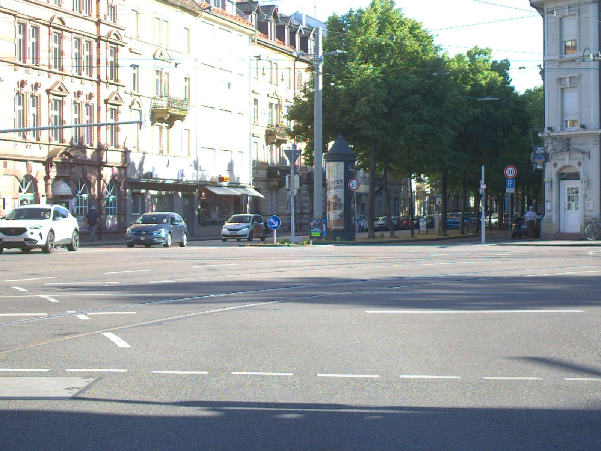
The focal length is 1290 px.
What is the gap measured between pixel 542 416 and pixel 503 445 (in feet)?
3.60

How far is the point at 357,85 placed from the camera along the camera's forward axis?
6739 centimetres

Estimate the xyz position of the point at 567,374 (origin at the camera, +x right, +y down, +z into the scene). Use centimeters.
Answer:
(235, 130, 1132)

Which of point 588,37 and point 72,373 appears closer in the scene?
point 72,373

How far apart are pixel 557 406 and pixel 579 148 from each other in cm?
5047

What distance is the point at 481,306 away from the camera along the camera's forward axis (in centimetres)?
1795

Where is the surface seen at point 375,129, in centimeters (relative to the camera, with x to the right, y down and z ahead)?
(391, -503, 6748)

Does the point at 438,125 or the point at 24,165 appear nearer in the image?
the point at 24,165

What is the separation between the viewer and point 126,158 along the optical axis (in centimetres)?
7516

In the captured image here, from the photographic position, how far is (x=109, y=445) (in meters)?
7.86

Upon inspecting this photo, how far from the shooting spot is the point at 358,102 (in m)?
66.7

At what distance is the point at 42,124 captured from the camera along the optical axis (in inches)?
2624

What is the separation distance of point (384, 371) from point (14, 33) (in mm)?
55043

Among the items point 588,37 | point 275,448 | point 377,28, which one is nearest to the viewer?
point 275,448

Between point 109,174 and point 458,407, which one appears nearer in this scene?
point 458,407

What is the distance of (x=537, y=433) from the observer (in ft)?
27.7

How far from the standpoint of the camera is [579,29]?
193 feet

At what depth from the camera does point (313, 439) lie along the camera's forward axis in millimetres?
8129

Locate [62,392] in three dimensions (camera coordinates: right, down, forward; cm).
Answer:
(-177, 124, 960)

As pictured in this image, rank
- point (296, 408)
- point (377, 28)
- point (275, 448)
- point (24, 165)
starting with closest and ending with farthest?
point (275, 448)
point (296, 408)
point (24, 165)
point (377, 28)

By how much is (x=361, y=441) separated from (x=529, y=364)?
4.20m

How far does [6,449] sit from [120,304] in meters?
10.4

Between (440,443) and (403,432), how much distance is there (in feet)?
1.14
